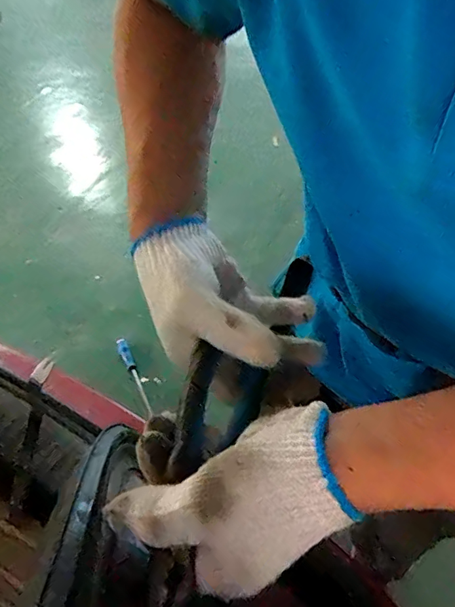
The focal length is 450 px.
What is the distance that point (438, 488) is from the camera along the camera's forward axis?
0.692ft

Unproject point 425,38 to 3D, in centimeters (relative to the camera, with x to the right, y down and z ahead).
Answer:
(8.1, -10.8, 18.5)

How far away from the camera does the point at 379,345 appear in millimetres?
414

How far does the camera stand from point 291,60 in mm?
252

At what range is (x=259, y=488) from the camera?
0.214 meters

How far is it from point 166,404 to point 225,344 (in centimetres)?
122.2

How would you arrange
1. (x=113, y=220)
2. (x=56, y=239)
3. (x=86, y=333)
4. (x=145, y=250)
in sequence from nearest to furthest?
(x=145, y=250) → (x=86, y=333) → (x=56, y=239) → (x=113, y=220)

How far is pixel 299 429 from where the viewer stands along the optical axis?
0.235m

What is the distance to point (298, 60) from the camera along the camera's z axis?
0.247m

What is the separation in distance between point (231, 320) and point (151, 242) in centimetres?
8.5

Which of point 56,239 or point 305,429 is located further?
point 56,239

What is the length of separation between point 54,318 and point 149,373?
1.500 ft

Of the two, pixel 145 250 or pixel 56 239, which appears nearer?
pixel 145 250

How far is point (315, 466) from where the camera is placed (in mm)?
214

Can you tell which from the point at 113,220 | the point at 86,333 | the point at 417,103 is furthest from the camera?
the point at 113,220

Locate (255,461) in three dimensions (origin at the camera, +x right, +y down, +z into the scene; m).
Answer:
(0.014, 0.078, 0.223)

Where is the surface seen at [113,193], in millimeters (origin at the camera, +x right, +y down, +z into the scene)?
(-597, -577, 2378)

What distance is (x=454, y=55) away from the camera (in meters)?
0.177

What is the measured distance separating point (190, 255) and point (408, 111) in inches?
6.46

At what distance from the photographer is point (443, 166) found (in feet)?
0.684

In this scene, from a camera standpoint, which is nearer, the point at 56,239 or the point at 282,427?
the point at 282,427

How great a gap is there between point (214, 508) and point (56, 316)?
5.286ft

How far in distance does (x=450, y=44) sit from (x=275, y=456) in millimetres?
193
